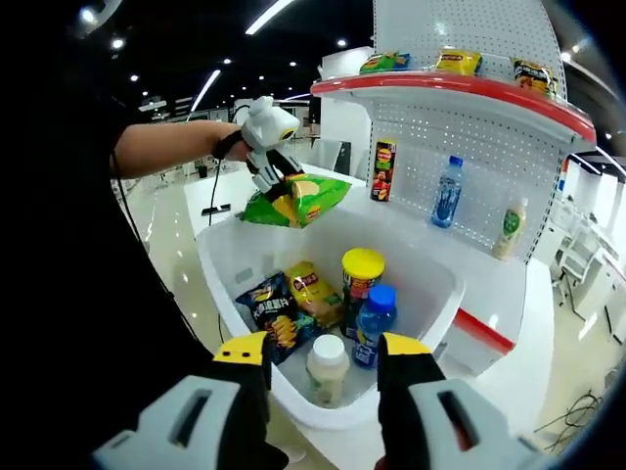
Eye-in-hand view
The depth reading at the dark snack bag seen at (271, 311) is 39.9 cm.
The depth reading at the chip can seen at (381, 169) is 62.2 cm.
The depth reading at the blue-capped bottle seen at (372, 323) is 27.3 cm.
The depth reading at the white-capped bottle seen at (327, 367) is 22.0 cm.
